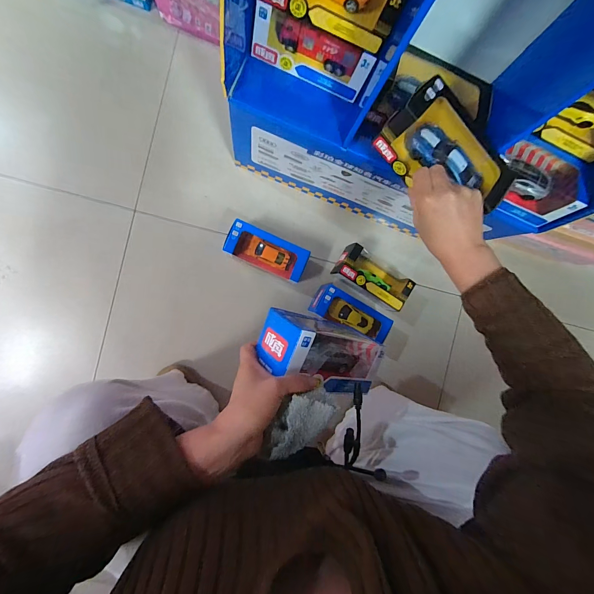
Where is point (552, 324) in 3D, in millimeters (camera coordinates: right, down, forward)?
(265, 29, 319)

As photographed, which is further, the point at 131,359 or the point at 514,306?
the point at 131,359

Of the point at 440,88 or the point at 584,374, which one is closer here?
the point at 584,374

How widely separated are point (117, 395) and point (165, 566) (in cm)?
16.7

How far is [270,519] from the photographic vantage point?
251mm

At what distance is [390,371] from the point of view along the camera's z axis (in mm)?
755

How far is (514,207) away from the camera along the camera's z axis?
1.594 feet

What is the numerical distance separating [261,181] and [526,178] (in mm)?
490

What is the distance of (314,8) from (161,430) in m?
0.498

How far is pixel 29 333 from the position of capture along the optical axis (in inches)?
25.76

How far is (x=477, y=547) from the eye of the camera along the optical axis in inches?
8.08

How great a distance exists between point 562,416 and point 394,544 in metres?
0.194

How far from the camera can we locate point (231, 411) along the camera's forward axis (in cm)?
29.9

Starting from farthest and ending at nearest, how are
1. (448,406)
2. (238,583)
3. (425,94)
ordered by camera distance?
(448,406), (425,94), (238,583)

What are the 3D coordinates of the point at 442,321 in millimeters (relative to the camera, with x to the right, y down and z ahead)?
(369, 63, 778)

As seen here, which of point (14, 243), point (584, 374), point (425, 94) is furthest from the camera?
point (14, 243)

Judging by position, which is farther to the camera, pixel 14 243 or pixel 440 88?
pixel 14 243

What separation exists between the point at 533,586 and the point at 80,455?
0.329 meters

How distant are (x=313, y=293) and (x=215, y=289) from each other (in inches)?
8.91

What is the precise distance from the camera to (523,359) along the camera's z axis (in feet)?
1.049

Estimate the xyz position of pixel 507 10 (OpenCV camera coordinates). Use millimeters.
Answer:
(260, -353, 379)

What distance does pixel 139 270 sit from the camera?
0.664 m

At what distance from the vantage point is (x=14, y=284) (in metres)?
0.642
